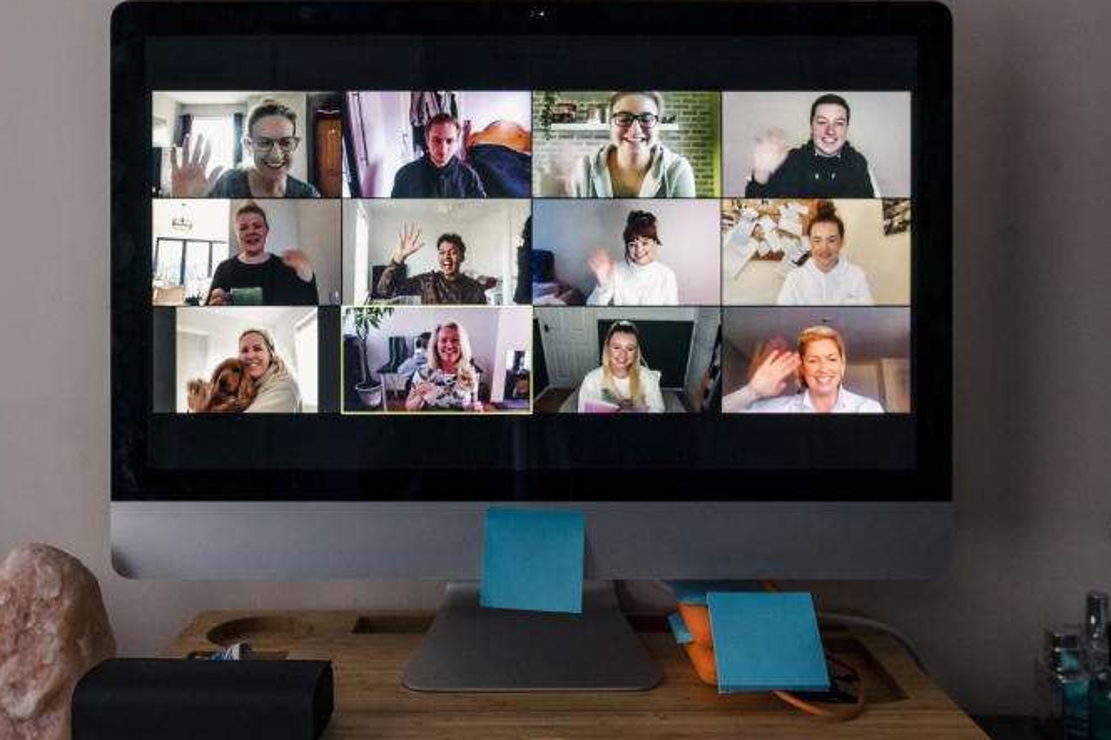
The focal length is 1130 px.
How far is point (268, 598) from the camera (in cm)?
103.3
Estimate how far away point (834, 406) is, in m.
0.877
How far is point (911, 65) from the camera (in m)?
0.873
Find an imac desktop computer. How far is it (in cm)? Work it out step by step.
Position in the image: (532, 301)
Endpoints: (117, 301), (946, 294)
Span in pixels = √((946 − 117)² + (301 − 294)²) = 829 px
Actual span ≈ 64.5 cm
Distance = focal length × actual span ÷ span in pixels = 1130 × 64.5 ÷ 829 = 87.9 cm
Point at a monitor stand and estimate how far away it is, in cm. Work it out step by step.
Position in the image: (528, 647)
Endpoints: (418, 647), (642, 647)
Span in pixels = 642 − 418 = 224 px
Actual span ≈ 17.1 cm
Distance = focal length × actual span ÷ span in pixels = 1130 × 17.1 ÷ 224 = 86.3 cm
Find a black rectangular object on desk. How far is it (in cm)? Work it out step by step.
Position in the image: (201, 705)
Endpoints: (71, 709), (331, 702)
Span in pixels = √((331 − 71)² + (709 − 702)²) = 260 px
Actual span ≈ 16.8 cm
Distance = focal length × actual span ÷ span in pixels = 1130 × 16.8 ÷ 260 = 73.0 cm
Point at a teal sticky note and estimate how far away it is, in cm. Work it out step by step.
Position in the image: (767, 642)
Endpoints: (707, 603), (827, 675)
Span in pixels = √((827 − 707)² + (675 − 603)²) = 140 px
Actual span ≈ 10.0 cm
Distance = focal length × actual span ÷ span in pixels = 1130 × 10.0 ÷ 140 = 80.7 cm
